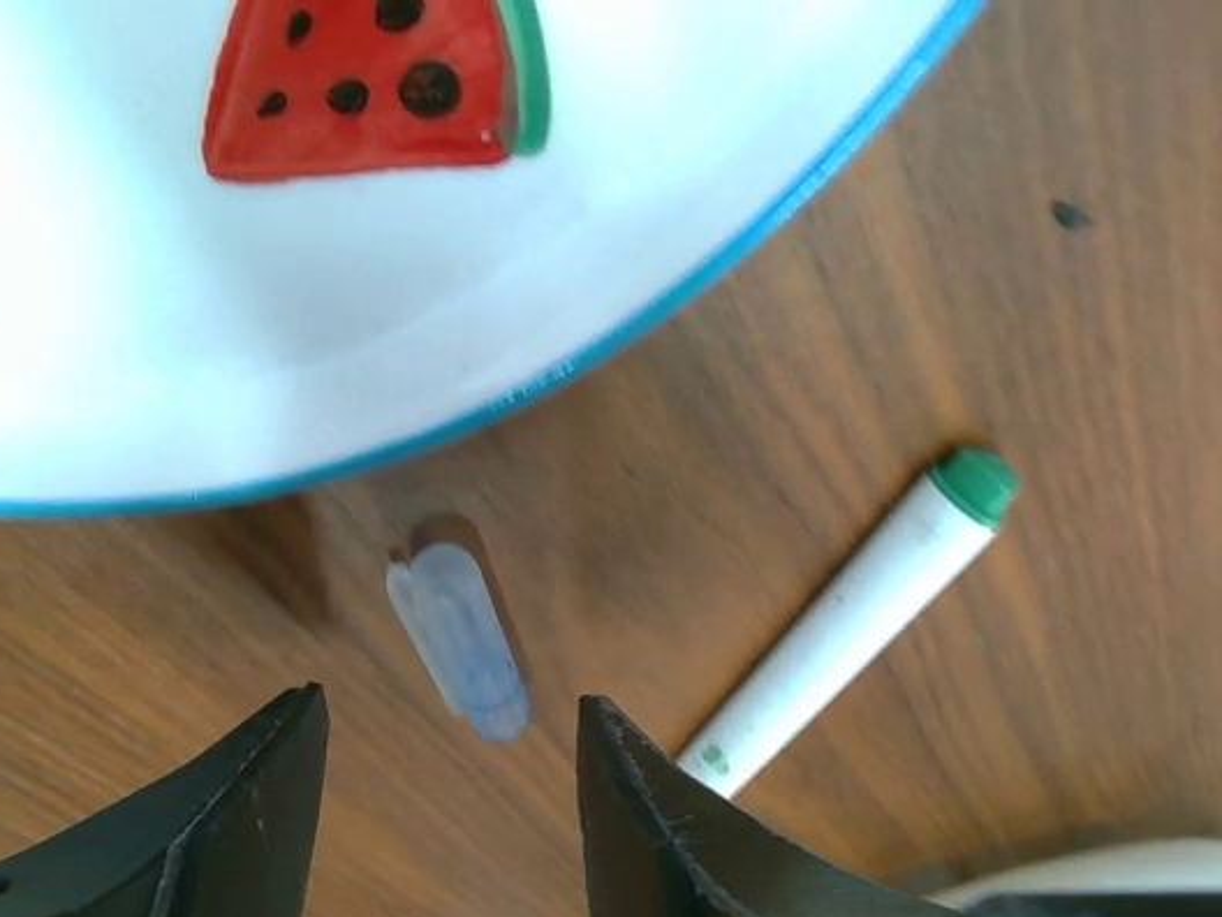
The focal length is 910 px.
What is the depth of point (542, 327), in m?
0.102
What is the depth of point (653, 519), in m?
0.147
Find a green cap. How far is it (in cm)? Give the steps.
Location: (977, 480)
Edges: (951, 454), (1008, 511)
Apparent span = √((1008 - 951)² + (511 - 454)²) = 81 px
Physical span ≈ 1.2 cm
Depth = focal length × physical span / apparent span = 910 × 1.2 / 81 = 13.5 cm
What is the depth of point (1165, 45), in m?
0.103
